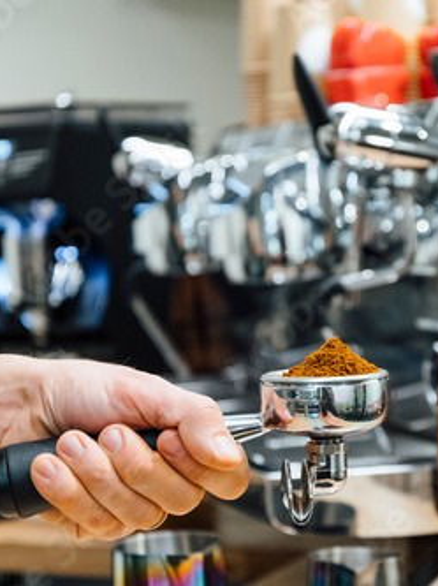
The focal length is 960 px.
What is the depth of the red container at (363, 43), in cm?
130.9
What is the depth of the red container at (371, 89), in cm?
131.7
